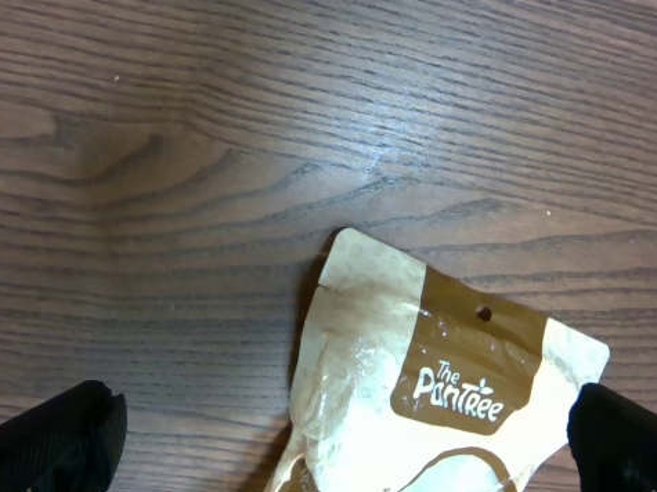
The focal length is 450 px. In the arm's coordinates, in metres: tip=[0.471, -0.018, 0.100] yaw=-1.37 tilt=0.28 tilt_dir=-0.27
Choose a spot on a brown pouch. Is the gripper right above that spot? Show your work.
Brown pouch: pixel (444, 373)
Where the gripper would land: (296, 276)
Error right in the image ~ 0.062 m
Error up in the image ~ -0.037 m
Image right, in the arm's axes = (cos(yaw), sin(yaw)) = (cos(-1.37), sin(-1.37)) = (0.199, -0.980)
Image up, in the arm's axes = (-sin(yaw), cos(yaw)) = (0.980, 0.199)
Move = error right * image right + error up * image up = 0.062 * (0.199, -0.980) + (-0.037) * (0.980, 0.199) = (-0.024, -0.068) m
Goal = tip + move = (0.471, -0.018) + (-0.024, -0.068) = (0.447, -0.086) m
Length of the move = sqrt((-0.024)**2 + (-0.068)**2) = 0.072 m
Lined up (within 0.02 m)? 0.072 >= 0.02, so no
